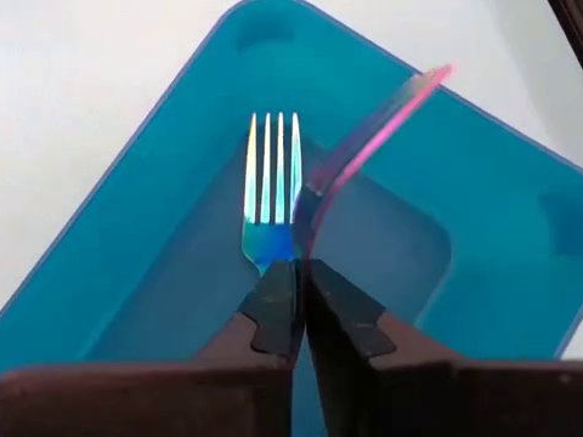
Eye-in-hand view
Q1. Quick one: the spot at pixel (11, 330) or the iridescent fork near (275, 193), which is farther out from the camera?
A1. The iridescent fork near (275, 193).

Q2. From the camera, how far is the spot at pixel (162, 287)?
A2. 16.3 cm.

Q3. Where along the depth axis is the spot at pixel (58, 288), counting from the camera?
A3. 12.7 cm.

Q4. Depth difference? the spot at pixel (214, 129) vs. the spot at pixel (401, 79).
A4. 2.3 cm.

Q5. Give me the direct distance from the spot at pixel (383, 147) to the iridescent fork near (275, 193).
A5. 5.0 cm.

